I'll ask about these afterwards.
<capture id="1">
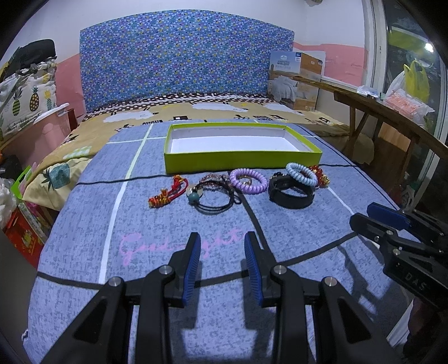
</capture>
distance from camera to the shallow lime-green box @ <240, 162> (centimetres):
25.8
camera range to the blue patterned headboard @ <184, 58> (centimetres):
106.3
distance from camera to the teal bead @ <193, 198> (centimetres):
19.6
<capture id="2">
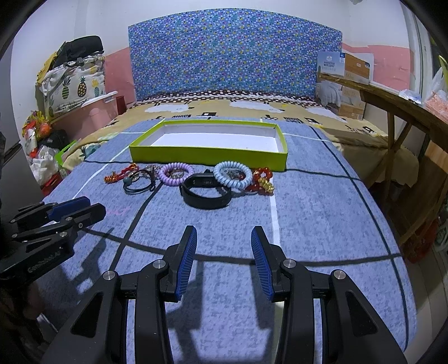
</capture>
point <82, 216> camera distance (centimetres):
12.1
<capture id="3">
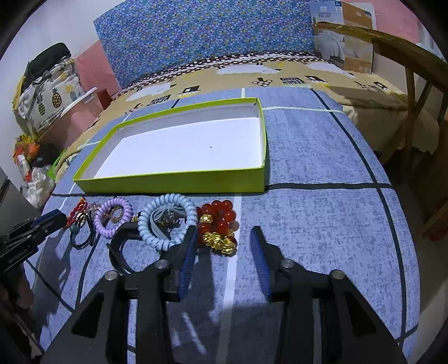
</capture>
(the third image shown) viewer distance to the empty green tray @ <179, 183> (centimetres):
16.2
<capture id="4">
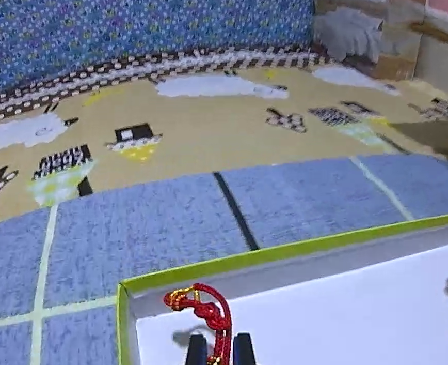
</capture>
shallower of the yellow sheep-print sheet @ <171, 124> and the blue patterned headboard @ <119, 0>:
yellow sheep-print sheet
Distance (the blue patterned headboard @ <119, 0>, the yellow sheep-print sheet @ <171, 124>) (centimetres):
75.7
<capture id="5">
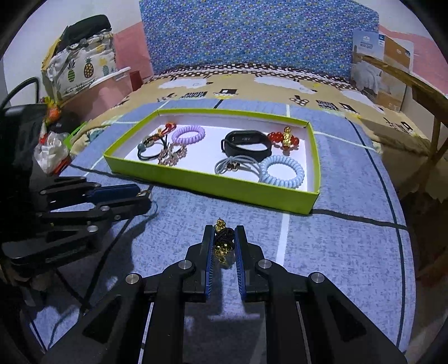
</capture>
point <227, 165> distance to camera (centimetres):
20.4
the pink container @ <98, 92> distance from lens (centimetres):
72.5
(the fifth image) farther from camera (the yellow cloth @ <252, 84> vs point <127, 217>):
yellow cloth @ <252, 84>
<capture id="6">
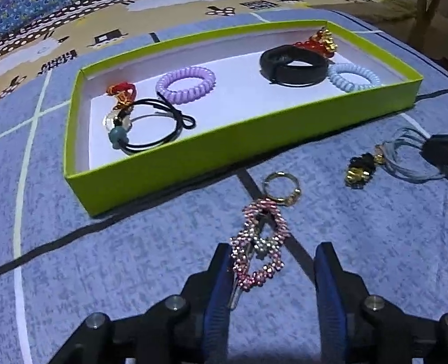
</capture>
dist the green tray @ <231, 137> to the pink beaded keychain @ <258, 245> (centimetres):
5.9
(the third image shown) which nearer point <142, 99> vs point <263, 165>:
point <263, 165>
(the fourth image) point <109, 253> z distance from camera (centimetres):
21.8
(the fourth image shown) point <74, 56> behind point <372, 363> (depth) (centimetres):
90.5
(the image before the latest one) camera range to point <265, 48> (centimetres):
94.7
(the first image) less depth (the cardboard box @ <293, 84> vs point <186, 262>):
point <186, 262>
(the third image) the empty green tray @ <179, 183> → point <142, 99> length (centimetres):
79.0
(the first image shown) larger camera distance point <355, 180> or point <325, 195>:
point <355, 180>
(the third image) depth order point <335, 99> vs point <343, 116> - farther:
point <335, 99>
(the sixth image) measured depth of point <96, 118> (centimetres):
21.5
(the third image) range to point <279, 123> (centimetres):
22.7
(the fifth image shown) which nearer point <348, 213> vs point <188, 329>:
point <188, 329>
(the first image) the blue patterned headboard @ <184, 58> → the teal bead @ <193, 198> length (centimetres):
141.8
